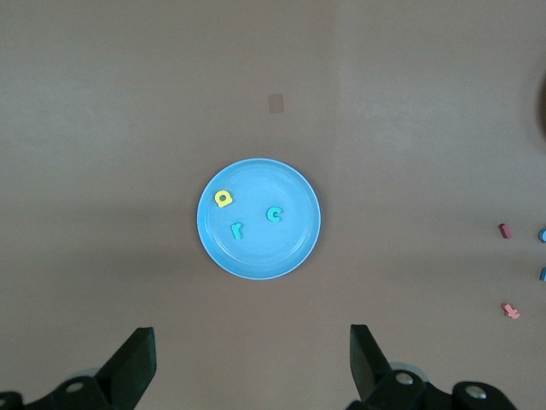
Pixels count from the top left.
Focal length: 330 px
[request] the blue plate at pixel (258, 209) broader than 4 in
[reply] yes
